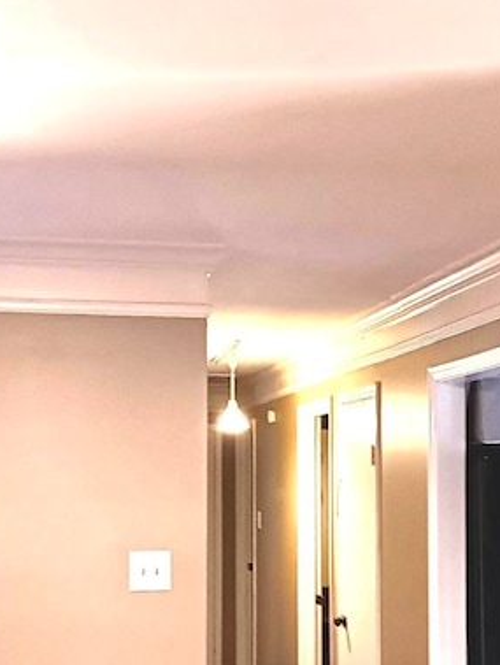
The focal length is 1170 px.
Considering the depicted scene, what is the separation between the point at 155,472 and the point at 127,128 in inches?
62.2

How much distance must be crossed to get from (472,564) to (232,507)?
5.03m

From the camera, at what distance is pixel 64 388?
12.2 feet

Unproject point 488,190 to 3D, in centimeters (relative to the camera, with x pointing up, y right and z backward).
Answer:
(35, 60, -297)

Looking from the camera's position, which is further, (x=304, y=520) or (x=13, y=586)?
(x=304, y=520)

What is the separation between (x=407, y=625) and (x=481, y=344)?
4.43 ft

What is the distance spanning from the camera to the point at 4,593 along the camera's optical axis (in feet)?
11.9

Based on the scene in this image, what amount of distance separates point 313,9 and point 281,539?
225 inches

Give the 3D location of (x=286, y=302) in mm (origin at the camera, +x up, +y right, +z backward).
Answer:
(118, 151, -4826)

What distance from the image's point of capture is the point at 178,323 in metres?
3.81

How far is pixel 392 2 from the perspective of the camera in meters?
1.83

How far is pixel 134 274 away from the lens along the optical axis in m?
3.77

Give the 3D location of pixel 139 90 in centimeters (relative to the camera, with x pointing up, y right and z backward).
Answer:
(44, -20, -219)

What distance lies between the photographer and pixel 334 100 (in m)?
2.26

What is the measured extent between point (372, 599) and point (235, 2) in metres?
3.87

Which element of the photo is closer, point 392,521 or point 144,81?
point 144,81

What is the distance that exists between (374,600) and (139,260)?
2.26 meters

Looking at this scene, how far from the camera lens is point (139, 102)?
2.26 meters

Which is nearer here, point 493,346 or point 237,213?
point 237,213

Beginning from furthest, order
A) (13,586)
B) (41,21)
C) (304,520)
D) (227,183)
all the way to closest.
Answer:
(304,520) > (13,586) > (227,183) > (41,21)

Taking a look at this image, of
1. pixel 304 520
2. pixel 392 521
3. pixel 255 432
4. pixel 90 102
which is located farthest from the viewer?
pixel 255 432

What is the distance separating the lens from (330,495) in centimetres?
622

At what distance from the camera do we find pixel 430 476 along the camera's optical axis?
4.39m
